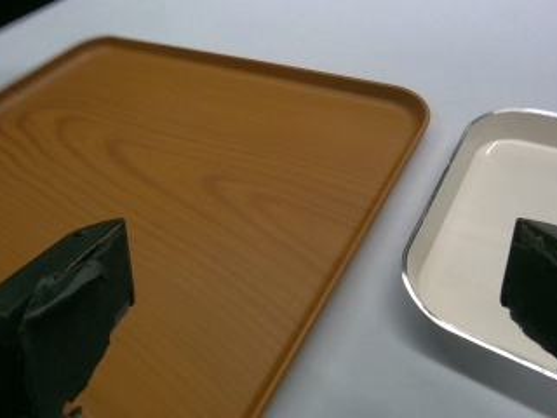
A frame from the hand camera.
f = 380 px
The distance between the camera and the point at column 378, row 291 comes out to 18.3 centimeters.
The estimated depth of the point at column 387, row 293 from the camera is 18.2 centimeters.
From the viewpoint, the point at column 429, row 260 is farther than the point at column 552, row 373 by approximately 4.9 centimeters.
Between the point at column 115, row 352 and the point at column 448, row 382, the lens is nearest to the point at column 448, row 382.
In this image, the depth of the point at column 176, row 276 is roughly 20.5 centimeters.
